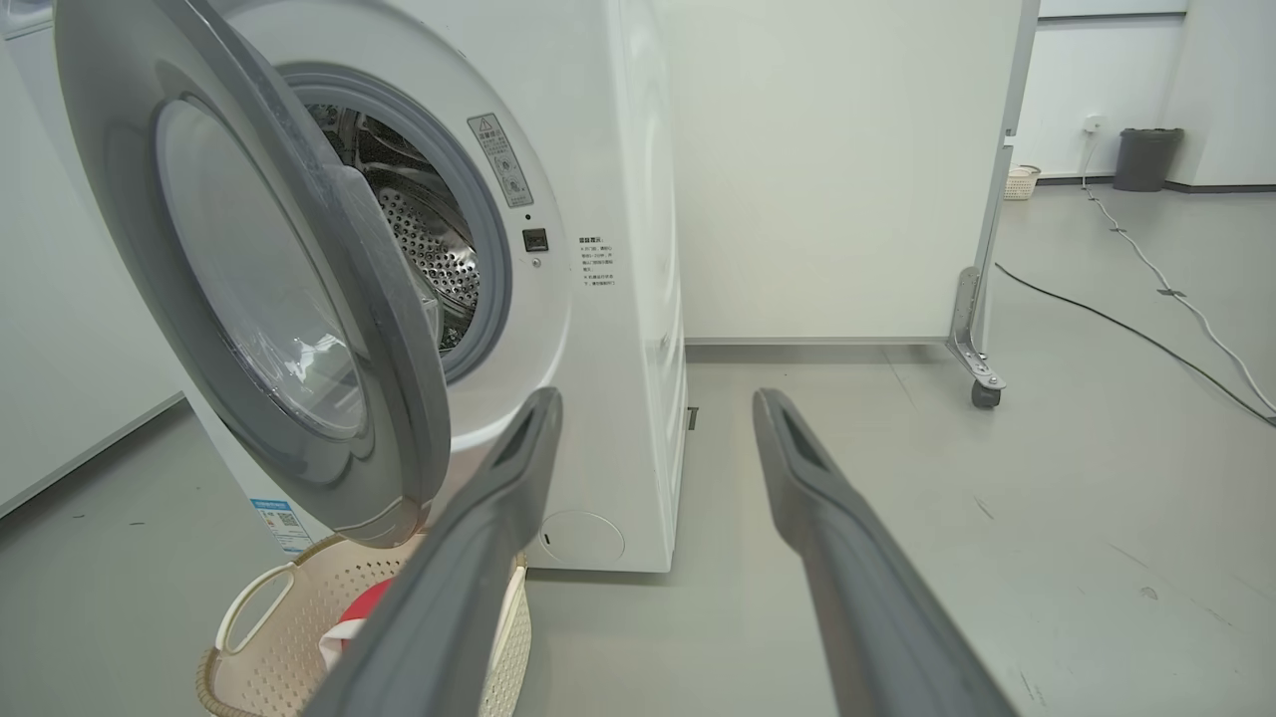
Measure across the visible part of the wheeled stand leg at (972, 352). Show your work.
Real size ≈ 24.1 cm
Opposite edges: (958, 285), (985, 407)
Size in pixels = √((985 − 958)² + (407 − 285)²) = 125 px
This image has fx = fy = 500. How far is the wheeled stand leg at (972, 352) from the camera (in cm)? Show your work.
Distance from the camera = focal length × real size / size in pixels = 500 × 24.1 / 125 = 96.4 cm
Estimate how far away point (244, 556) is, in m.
0.758
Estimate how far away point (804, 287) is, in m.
1.006
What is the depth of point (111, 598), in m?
0.704
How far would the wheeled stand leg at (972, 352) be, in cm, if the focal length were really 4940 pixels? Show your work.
Distance from the camera = focal length × real size / size in pixels = 4940 × 24.1 / 125 = 952.4 cm
